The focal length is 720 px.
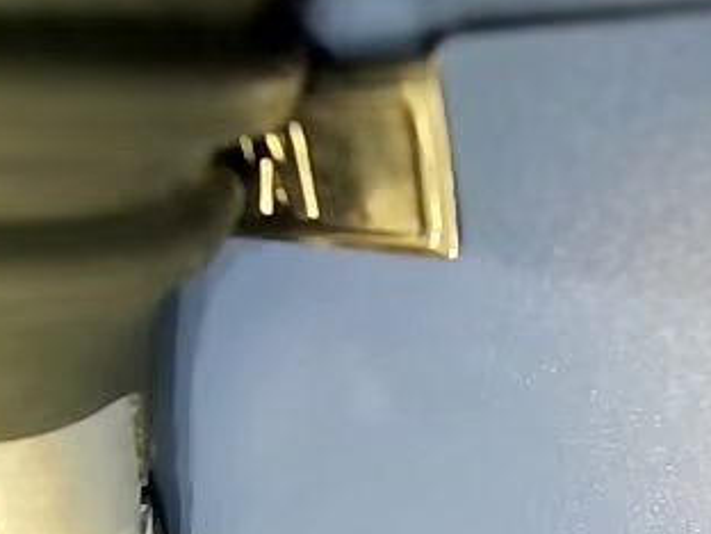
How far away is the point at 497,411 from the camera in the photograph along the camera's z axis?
76 millimetres

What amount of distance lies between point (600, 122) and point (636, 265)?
0.01 meters

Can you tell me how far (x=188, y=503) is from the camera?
4.04 inches

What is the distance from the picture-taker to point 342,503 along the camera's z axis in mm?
89

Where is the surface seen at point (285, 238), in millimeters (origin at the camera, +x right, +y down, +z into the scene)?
(-8, -3, 81)

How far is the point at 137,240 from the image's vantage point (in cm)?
7.1

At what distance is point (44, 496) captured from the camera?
89mm

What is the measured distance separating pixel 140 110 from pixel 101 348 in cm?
2.8

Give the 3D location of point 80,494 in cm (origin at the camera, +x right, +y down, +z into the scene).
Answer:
(-3.5, 2.9, 9.1)

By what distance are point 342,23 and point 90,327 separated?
0.04 m

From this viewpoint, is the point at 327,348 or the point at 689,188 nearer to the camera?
the point at 689,188

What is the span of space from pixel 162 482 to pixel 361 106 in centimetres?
6.4

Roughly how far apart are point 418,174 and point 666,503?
0.133 feet

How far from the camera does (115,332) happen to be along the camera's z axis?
78 millimetres

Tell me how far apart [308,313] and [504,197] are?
2.7cm

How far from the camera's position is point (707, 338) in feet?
0.20

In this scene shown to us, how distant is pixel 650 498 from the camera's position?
0.229 ft

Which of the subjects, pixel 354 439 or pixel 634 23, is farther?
pixel 354 439

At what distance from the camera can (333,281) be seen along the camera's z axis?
0.261 ft

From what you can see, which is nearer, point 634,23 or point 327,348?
point 634,23

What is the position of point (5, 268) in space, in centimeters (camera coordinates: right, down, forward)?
(-3.2, 0.0, 6.8)
